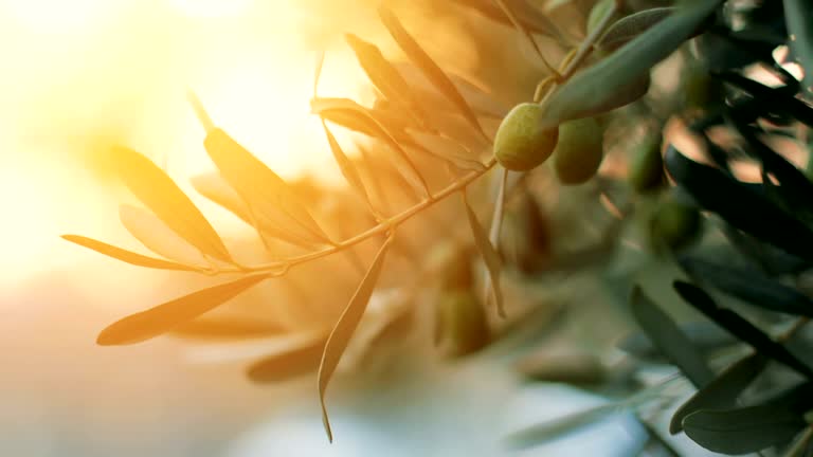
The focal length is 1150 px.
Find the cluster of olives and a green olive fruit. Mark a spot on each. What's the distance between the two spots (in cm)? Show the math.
Cluster of olives: at (549, 142), depth ≈ 32.6 cm
Green olive fruit: at (524, 139), depth ≈ 32.2 cm
Offset across the image ≈ 0.8 cm
Depth offset = 32.6 − 32.2 = 0.4 cm
Distance = √(offset across the image² + depth offset²) = √(0.8² + 0.4²) = 0.9 cm
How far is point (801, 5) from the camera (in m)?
0.313
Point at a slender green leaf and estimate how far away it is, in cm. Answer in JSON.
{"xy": [346, 329], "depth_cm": 33.3}
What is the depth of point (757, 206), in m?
0.368
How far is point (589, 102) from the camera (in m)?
0.290
